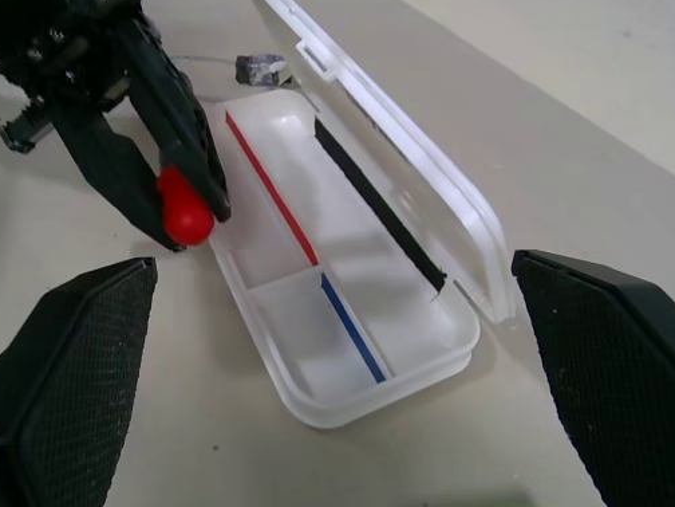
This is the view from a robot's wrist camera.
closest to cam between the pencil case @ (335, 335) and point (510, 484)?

point (510, 484)

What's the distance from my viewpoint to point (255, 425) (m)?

0.196 m

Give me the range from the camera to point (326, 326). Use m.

0.224 m

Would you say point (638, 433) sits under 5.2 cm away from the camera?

no

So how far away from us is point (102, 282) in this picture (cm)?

7.9 cm

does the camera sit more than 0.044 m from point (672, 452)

yes

